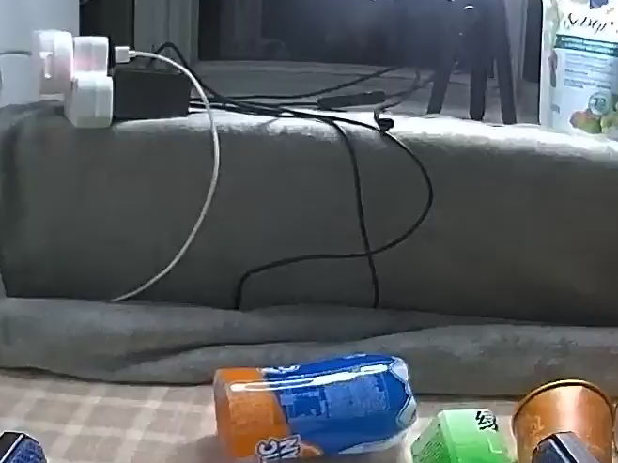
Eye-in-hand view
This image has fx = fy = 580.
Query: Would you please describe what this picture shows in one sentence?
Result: A bottle lies on a checked cloth beside a green item and a copper-coloured container, in front of a grey fabric-covered ledge with cables, white plugs and a pouch on it.
Query: What's the actual width across the orange-and-blue bottle at (x=316, y=411)?
Result: About 2.4 in.
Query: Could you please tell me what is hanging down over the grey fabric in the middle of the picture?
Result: Those are black cables.
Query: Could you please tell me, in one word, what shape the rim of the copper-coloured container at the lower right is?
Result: Round
